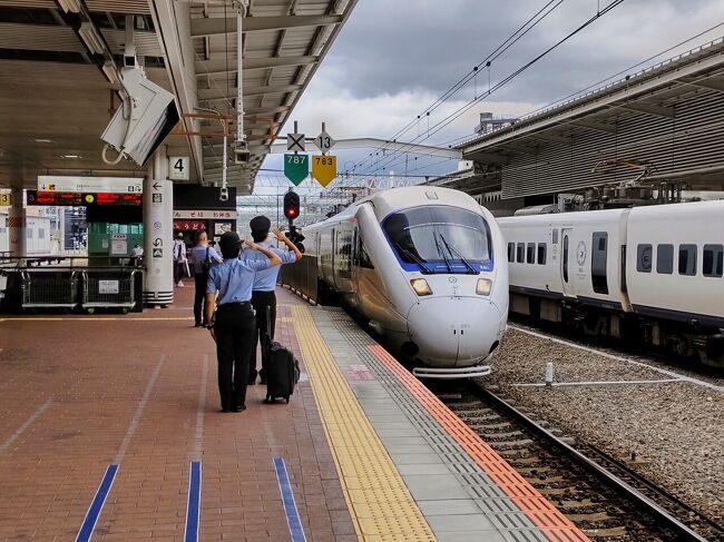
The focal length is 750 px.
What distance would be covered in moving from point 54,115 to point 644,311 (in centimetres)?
1144

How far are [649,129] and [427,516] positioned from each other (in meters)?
22.6

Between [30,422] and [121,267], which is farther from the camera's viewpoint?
[121,267]

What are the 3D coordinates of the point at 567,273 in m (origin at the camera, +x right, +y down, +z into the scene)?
(4.76, 0.05, 17.47)

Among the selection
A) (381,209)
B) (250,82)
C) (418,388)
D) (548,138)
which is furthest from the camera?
(548,138)

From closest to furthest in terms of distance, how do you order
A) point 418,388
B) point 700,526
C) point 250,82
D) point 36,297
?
point 700,526 < point 418,388 < point 36,297 < point 250,82

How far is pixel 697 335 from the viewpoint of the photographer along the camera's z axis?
1325cm

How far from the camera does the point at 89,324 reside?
13195 millimetres

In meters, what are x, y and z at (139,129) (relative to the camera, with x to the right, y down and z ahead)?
(-2.59, -1.65, 8.78)

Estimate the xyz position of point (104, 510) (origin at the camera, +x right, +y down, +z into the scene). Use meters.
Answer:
(-1.51, 1.41, 4.43)

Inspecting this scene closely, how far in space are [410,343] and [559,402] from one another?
2272mm

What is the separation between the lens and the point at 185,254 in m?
26.6

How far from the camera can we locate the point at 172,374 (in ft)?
28.3

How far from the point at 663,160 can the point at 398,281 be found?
16.7m

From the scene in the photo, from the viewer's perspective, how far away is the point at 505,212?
113ft

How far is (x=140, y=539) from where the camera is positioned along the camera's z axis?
4035mm

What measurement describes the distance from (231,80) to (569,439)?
12953 millimetres

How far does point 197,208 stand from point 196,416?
19524 mm

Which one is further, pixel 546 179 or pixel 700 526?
pixel 546 179

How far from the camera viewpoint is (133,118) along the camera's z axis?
870 centimetres

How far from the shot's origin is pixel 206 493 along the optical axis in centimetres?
473

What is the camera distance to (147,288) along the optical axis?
16375 mm

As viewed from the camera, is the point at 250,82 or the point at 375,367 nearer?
the point at 375,367
